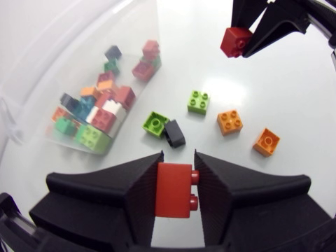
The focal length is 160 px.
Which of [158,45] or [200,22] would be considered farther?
[200,22]

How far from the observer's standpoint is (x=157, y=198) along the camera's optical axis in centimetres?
8.7

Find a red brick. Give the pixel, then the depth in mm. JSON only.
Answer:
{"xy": [176, 192], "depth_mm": 87}

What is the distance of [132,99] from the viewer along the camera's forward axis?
0.270 m

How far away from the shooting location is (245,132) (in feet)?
0.763

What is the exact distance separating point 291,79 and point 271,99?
87 millimetres

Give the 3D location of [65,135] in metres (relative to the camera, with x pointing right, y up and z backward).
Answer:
(-0.119, -0.013, -0.156)

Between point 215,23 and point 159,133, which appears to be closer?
point 159,133

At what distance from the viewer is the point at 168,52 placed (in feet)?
1.087

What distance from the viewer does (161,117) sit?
9.67 inches

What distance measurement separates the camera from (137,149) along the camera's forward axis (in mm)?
253

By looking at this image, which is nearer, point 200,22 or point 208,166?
point 208,166

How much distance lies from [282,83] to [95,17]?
2.330 feet

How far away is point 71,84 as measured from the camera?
13.3 cm

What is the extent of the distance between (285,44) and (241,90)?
0.753 feet

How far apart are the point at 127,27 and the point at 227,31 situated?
0.121m

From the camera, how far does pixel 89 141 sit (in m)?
0.203

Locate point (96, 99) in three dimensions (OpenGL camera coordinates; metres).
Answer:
(-0.091, 0.032, -0.185)
